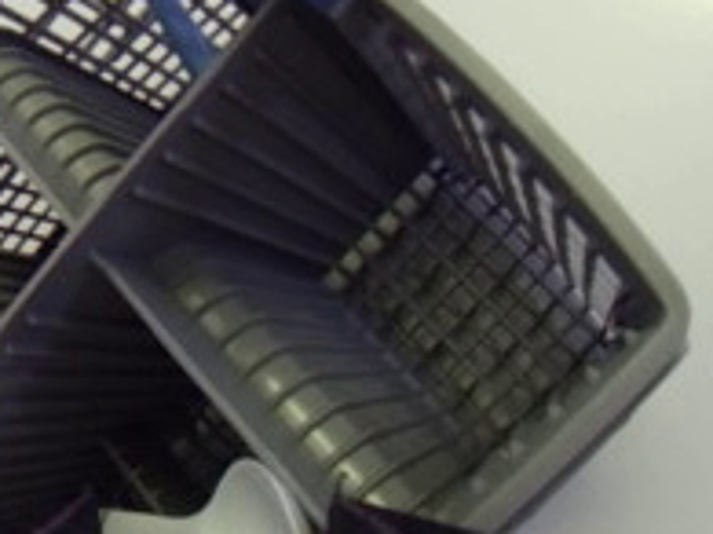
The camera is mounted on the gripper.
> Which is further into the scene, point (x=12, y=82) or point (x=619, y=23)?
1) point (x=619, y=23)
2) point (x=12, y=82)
1)
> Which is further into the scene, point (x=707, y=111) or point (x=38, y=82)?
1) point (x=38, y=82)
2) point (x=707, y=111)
2)
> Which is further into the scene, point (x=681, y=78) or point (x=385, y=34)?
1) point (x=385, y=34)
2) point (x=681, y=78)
2)
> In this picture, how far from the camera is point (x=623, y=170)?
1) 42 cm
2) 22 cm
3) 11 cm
2)
